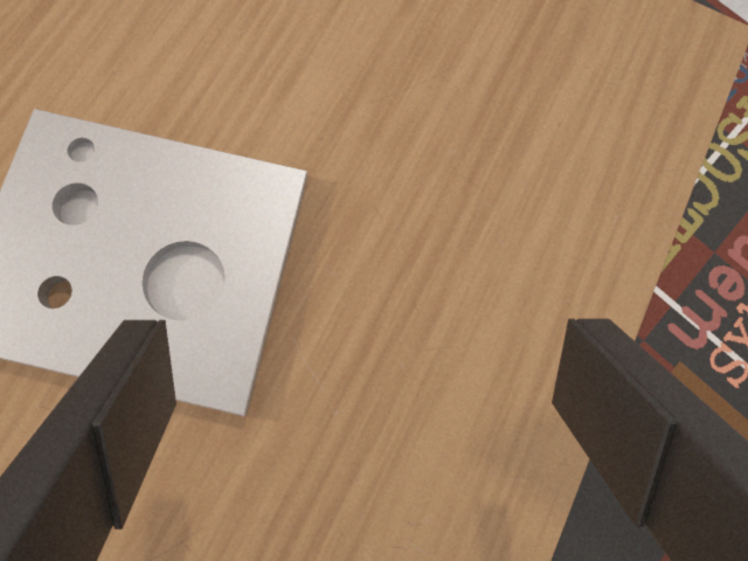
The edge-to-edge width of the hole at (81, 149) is 11 millimetres.
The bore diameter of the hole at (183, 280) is 31 millimetres.
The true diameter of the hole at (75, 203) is 17 millimetres.
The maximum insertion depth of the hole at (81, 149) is 4 millimetres.
